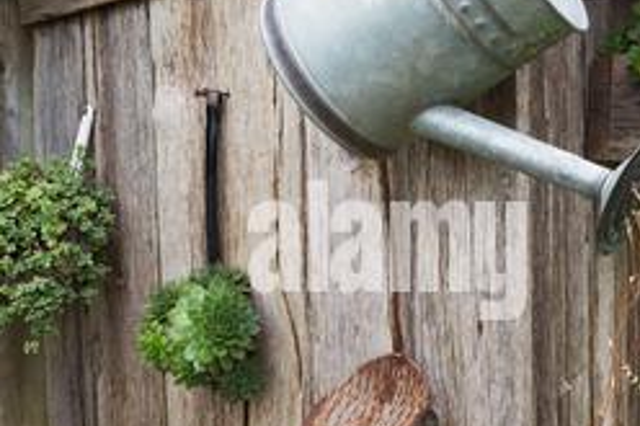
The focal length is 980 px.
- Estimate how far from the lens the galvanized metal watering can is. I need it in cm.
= 96.9
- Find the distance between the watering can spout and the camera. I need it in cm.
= 96.6
